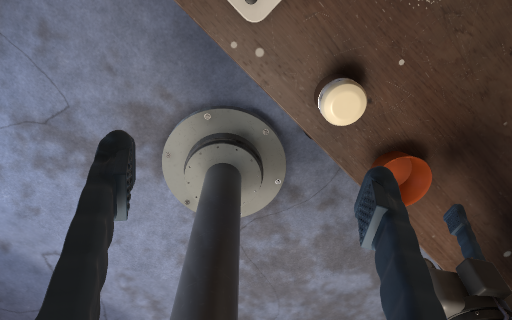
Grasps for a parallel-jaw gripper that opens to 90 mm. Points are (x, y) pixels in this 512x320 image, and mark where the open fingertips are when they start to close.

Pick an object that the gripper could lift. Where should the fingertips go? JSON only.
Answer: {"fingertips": [[317, 120], [361, 75]]}

